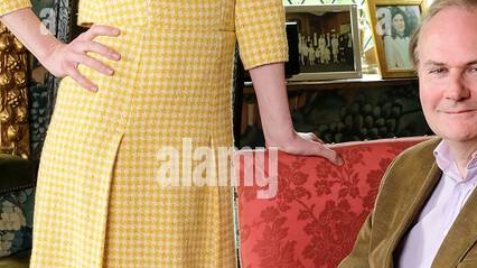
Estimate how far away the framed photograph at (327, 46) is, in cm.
503.9
